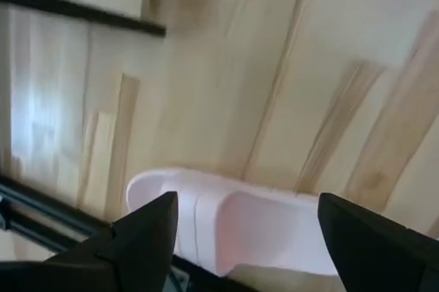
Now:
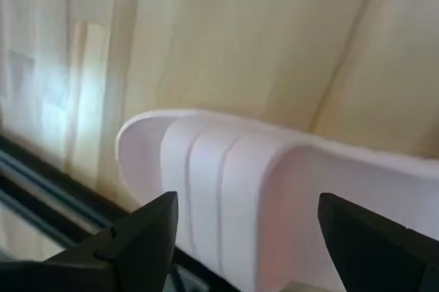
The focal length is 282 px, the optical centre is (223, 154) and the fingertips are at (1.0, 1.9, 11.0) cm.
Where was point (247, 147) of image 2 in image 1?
[208, 195]
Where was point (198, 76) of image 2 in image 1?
[177, 146]
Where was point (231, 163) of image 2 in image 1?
[200, 204]
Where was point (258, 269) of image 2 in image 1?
[218, 256]
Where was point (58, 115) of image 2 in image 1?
[72, 168]
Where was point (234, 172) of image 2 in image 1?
[201, 208]
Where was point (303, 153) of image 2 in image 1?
[238, 194]
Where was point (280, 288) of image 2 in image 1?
[233, 266]
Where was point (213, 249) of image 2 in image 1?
[193, 249]
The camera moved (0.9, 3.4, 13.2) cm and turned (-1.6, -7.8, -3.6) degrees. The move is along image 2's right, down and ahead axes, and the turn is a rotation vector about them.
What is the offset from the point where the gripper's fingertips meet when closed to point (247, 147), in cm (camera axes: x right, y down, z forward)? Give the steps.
In image 1: (208, 195)
Lens distortion: small
Corrected for the turn = (208, 195) rotated by (1.6, 7.8, 3.6) degrees = (244, 187)
Shift in y = 187 - 147 = 40 px
Pixels from centre = 187 - 154 = 33 px
Depth = (focal length * move down - pixels from centre * move ahead) / shift = (282 * 3.4 - 33 * 13.2) / 40 = (958.8 - 435.6) / 40 = 523.2 / 40 = 13.1 cm
Right of the camera = (x - centre x) * depth / focal length = (247 - 223) * 13.1 / 282 = 1.1 cm
Down from the camera = (y - centre y) * depth / focal length = (147 - 154) * 13.1 / 282 = -0.3 cm
Offset = (right, down, depth) - fingertips = (1.1, -0.3, 13.1) - (1.0, 1.9, 11.0) = (0.1, -2.2, 2.1) cm
Between the fingers? no
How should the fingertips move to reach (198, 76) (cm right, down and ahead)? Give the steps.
In image 1: (177, 146)
Lens distortion: small
Corrected for the turn = (177, 146) rotated by (1.6, 7.8, 3.6) degrees = (217, 137)
Shift in y = 137 - 76 = 61 px
Pixels from centre = 137 - 154 = -17 px
Depth = (focal length * move down - pixels from centre * move ahead) / shift = (282 * 3.4 - (-17) * 13.2) / 61 = (958.8 - (-224.4)) / 61 = 1183.2 / 61 = 19.4 cm
Right of the camera = (x - centre x) * depth / focal length = (198 - 223) * 19.4 / 282 = -1.7 cm
Down from the camera = (y - centre y) * depth / focal length = (76 - 154) * 19.4 / 282 = -5.4 cm
Offset = (right, down, depth) - fingertips = (-1.7, -5.4, 19.4) - (1.0, 1.9, 11.0) = (-2.7, -7.3, 8.4) cm
Between the fingers? no
